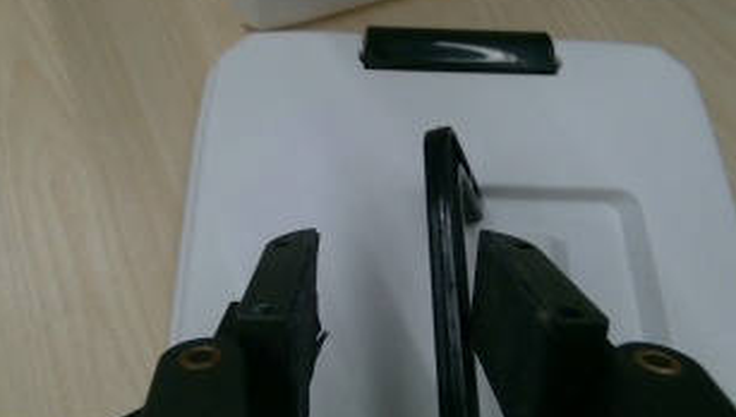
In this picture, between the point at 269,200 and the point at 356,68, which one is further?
the point at 356,68

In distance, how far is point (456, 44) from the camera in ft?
0.607

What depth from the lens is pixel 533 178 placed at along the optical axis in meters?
0.169

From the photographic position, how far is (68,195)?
7.24 inches

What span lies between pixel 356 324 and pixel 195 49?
137 mm

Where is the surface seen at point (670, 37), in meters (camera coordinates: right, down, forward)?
(0.133, -0.075, 0.238)

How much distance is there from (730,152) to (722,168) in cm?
5.1

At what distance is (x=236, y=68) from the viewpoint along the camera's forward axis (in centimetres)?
17.8

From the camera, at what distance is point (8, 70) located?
0.203 metres

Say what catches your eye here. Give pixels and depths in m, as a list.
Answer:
- black latch (459, 46): 0.185 m
- thin black handle (449, 219): 0.097 m

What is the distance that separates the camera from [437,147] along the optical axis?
0.339 ft

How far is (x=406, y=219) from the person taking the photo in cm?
16.0

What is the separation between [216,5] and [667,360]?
8.45 inches

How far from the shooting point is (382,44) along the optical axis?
18.4cm

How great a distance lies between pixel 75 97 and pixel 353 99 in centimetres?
11.3

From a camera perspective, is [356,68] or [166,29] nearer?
[356,68]

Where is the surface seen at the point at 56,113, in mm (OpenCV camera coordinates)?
(-120, -37, 197)

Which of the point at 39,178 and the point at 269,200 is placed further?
the point at 39,178
